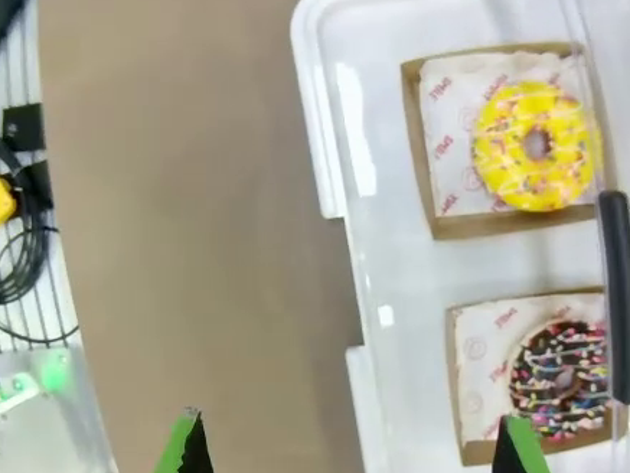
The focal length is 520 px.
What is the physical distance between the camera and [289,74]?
39.8 cm

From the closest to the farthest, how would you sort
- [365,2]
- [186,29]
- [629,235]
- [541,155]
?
[629,235] → [541,155] → [365,2] → [186,29]

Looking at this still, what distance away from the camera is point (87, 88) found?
16.53 inches

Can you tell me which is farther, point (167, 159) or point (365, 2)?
point (167, 159)

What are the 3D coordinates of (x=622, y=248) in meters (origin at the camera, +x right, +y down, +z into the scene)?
(0.124, 0.003, 0.186)

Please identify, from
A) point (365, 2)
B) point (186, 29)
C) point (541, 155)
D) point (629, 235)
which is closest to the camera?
point (629, 235)

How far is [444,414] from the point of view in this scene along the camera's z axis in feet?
1.297

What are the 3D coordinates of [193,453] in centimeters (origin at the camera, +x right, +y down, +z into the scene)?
(-3.1, 5.5, 12.3)

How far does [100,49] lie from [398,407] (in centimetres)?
39.8

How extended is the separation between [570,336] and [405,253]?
14.0 cm

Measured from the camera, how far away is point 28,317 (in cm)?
60.0

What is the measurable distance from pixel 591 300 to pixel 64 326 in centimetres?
58.1

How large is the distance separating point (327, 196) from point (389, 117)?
7.8 cm

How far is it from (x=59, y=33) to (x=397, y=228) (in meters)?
0.351

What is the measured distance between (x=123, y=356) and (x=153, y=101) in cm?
22.2

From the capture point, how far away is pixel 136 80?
1.357 ft

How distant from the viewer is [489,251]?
38.4cm

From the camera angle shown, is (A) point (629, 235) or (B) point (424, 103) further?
(B) point (424, 103)

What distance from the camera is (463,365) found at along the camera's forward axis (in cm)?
38.9

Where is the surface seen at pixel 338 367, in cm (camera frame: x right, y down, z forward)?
(1.8, 10.4, 40.9)

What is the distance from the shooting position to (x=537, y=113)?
34.1cm

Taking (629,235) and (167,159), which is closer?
(629,235)

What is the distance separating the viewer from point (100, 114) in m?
0.420
